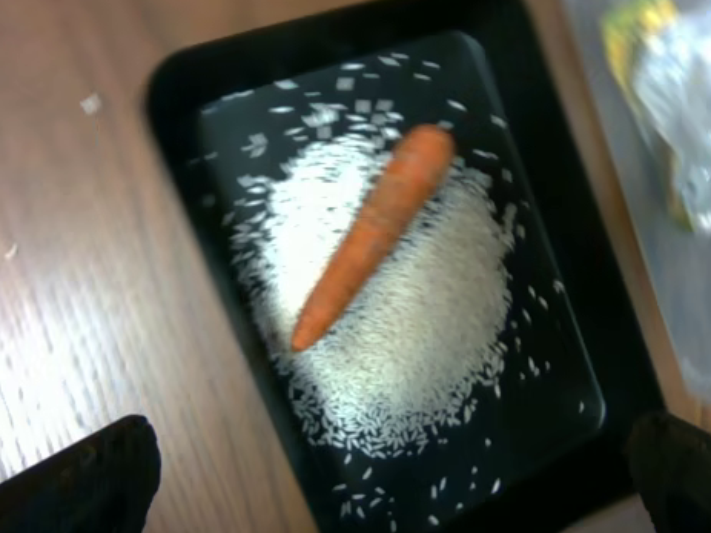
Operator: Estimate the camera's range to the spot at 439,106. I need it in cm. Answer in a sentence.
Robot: The range from the camera to the spot at 439,106 is 26.8 cm.
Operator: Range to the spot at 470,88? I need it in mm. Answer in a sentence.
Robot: The camera sees the spot at 470,88 at a depth of 271 mm.
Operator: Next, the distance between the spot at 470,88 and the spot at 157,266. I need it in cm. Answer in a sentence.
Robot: The 3D distance between the spot at 470,88 and the spot at 157,266 comes to 18.8 cm.
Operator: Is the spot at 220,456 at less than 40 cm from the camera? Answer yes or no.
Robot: Yes.
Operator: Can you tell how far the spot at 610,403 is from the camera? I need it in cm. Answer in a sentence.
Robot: From the viewpoint of this photo, the spot at 610,403 is 28.5 cm away.
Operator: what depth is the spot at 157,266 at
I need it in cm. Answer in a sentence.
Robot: The spot at 157,266 appears at a camera distance of 24.4 cm.
